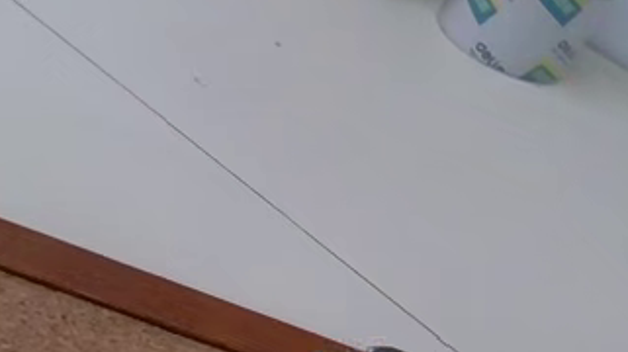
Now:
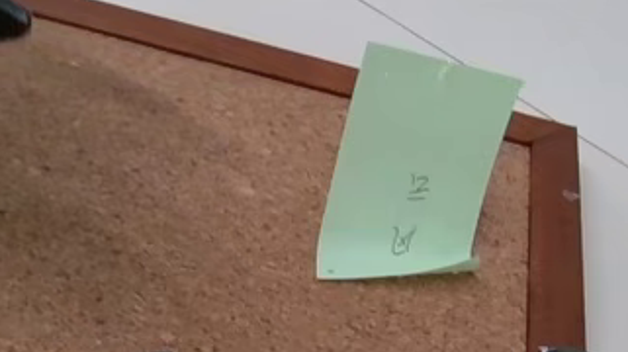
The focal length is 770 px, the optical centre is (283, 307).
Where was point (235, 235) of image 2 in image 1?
out of view
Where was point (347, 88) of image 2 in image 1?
[247, 345]
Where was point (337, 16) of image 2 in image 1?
[240, 226]
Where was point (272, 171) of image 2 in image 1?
out of view
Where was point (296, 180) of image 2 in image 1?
out of view
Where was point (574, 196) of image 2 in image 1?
out of view
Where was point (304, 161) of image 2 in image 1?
out of view
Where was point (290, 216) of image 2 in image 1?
out of view
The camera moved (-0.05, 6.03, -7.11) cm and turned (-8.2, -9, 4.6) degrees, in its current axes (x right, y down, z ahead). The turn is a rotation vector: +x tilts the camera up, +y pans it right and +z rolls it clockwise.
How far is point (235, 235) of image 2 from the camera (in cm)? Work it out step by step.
In image 1: out of view, so can't triangulate
Depth by eye ≈ 23.2 cm
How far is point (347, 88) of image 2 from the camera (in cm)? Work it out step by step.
In image 1: (247, 345)
Lens distortion: small
Without the rotation = (247, 345) rotated by (8.2, 9, -4.6) degrees = (367, 232)
Parallax in y = 232 - 88 = 144 px
Pixels from centre = 232 - 307 = -75 px
Depth = (focal length * move down - pixels from centre * move ahead) / parallax = (770 * 6.03 - (-75) * (-7.11)) / 144 = (4643.1 - 533.25) / 144 = 4109.85 / 144 = 28.5 cm
